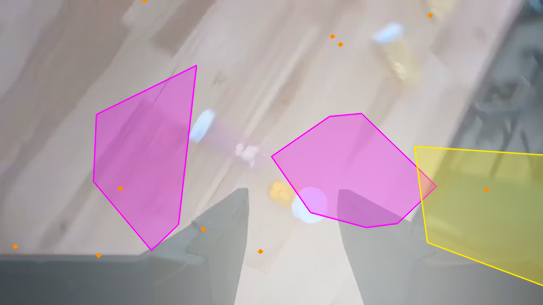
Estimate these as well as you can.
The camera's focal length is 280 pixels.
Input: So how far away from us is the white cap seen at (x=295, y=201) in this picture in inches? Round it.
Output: 8 in.
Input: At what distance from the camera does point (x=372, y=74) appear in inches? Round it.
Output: 12 in.
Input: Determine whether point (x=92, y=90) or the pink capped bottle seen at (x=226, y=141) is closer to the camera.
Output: Point (x=92, y=90).
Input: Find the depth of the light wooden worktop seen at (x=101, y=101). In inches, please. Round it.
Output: 8 in.
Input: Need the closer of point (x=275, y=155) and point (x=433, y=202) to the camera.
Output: Point (x=275, y=155).
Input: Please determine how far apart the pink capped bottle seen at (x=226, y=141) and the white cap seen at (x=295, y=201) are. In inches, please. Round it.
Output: 3 in.
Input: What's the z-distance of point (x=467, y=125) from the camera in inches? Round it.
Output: 14 in.
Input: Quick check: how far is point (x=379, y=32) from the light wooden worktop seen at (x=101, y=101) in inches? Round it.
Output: 11 in.
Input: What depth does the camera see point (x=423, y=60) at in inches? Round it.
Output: 13 in.
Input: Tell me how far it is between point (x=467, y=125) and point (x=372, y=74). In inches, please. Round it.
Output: 6 in.
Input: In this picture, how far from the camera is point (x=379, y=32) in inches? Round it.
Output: 12 in.
